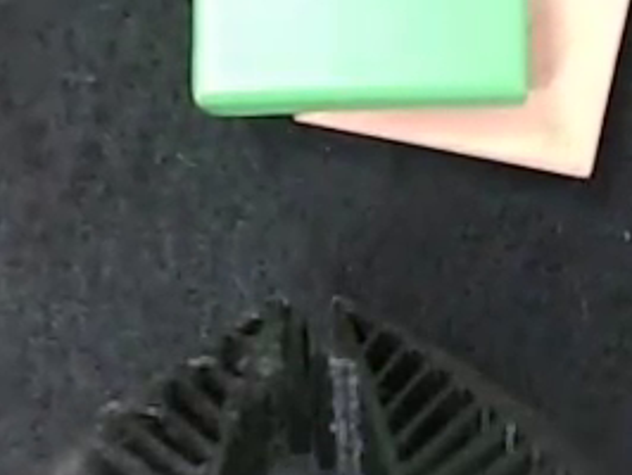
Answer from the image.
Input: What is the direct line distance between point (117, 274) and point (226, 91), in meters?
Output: Approx. 0.032m.
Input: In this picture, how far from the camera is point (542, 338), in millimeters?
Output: Approx. 133mm.
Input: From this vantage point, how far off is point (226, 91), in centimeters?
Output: Approx. 11.3cm.
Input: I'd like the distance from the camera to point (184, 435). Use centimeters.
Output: Approx. 10.8cm.
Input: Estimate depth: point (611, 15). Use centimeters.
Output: Approx. 11.7cm.
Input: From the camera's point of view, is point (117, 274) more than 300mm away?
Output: No.
